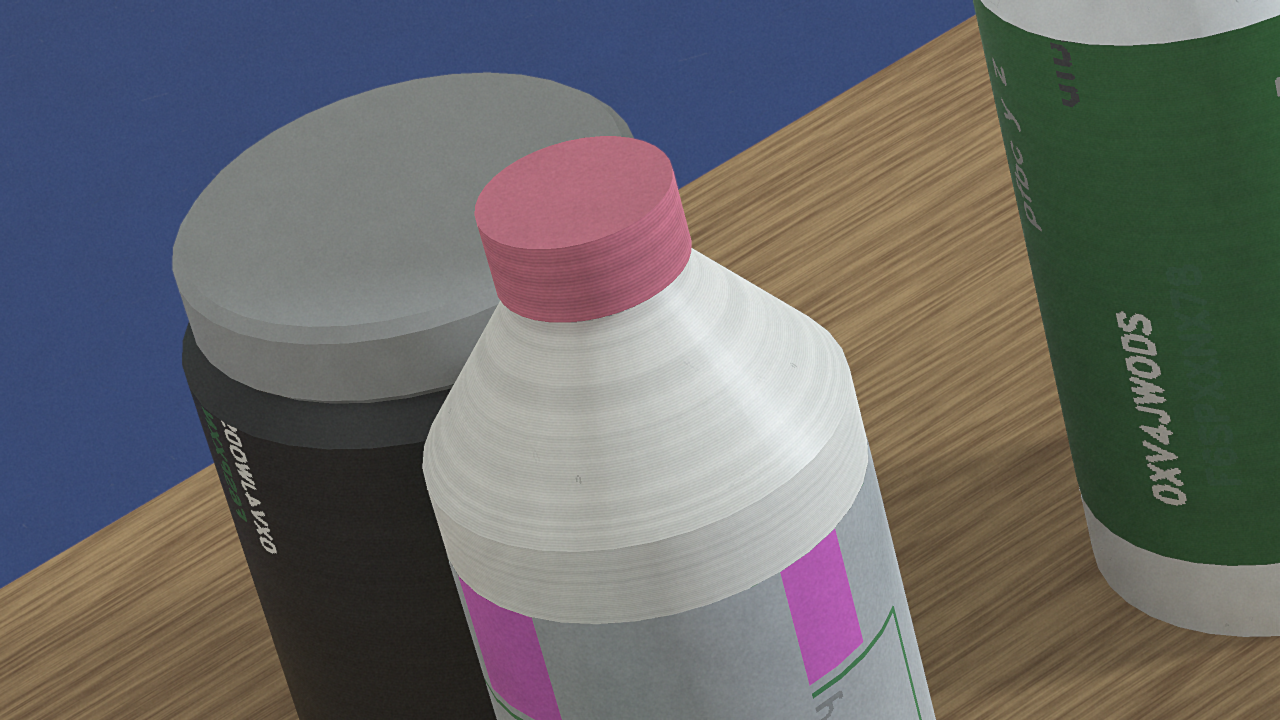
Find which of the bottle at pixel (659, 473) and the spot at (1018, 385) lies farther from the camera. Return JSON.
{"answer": "spot at (1018, 385)"}
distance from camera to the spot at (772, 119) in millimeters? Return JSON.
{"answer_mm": 2975}
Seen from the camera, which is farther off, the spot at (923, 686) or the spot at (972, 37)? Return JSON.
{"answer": "spot at (972, 37)"}
